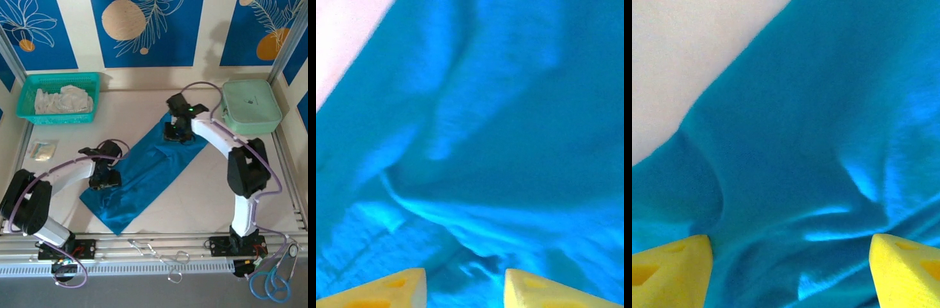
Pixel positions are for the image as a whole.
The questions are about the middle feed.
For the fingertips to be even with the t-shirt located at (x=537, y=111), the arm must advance 9.9cm.
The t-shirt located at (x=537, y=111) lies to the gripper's right.
